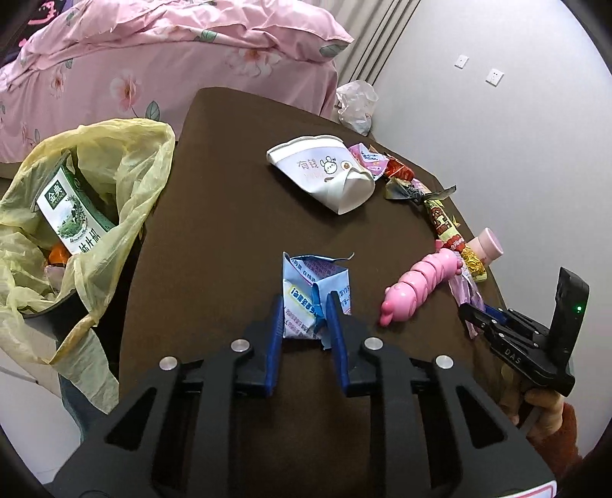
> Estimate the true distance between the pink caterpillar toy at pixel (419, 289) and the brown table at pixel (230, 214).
16.1 centimetres
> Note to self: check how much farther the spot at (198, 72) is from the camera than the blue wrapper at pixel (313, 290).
23.1 centimetres
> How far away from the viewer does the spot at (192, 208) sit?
15.7 centimetres
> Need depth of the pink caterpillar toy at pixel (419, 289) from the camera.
17.3 centimetres
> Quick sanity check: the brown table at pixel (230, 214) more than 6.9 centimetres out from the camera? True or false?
true
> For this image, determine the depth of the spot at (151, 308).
10.8 centimetres
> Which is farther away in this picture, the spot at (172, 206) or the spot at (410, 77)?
the spot at (410, 77)
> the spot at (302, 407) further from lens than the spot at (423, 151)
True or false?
false
